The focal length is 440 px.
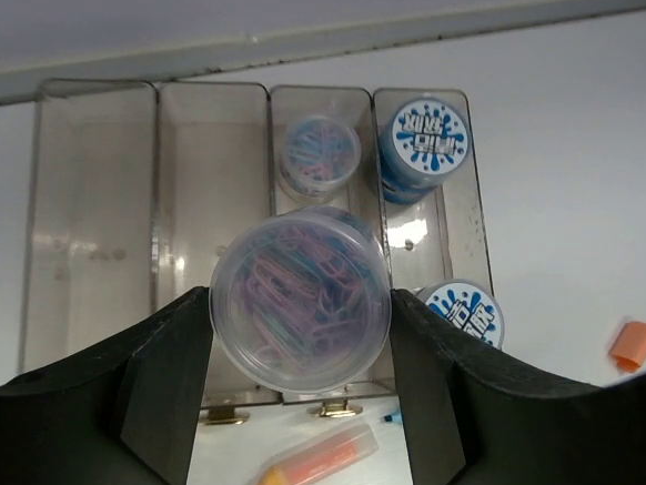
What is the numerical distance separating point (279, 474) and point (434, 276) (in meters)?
0.20

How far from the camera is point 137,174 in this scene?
1.141 feet

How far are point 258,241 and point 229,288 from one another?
0.063ft

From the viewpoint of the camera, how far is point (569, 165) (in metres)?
0.41

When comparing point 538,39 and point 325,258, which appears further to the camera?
point 538,39

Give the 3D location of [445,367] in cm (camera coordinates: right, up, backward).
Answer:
(2.3, -2.4, -8.2)

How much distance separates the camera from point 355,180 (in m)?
0.37

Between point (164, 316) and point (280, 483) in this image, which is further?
point (280, 483)

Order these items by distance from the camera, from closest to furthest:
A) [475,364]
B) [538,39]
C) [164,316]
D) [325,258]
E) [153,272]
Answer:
[475,364] → [164,316] → [325,258] → [153,272] → [538,39]

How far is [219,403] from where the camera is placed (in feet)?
0.95

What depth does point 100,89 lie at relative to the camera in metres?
0.32

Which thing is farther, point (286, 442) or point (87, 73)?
point (87, 73)

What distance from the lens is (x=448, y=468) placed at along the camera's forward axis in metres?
0.08

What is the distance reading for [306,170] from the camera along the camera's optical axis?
323mm

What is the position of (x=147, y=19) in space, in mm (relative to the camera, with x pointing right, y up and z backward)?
(-144, 182, -353)

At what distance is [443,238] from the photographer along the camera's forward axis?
0.38 metres

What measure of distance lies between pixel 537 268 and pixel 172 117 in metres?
0.34

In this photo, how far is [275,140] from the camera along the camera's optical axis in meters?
0.34

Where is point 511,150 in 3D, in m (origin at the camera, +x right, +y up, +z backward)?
(0.176, 0.086, -0.407)

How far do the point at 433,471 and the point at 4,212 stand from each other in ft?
1.19

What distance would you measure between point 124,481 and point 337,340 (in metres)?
0.08

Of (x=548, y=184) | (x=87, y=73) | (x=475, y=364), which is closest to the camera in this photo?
(x=475, y=364)

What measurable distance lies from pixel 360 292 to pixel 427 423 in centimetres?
5.8
